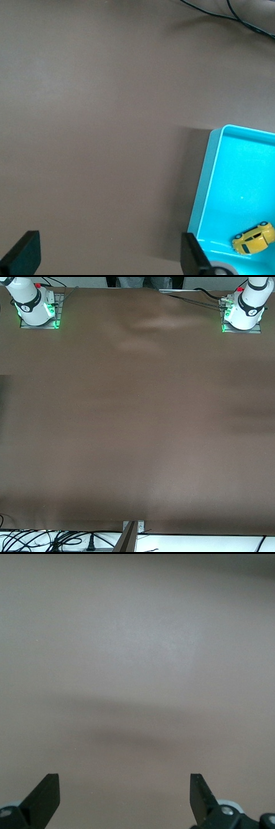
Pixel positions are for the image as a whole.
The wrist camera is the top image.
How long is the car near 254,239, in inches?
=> 4.1in
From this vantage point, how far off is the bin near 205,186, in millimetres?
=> 513mm
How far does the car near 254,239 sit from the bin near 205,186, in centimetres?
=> 19.1cm
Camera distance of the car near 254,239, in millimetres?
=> 561mm
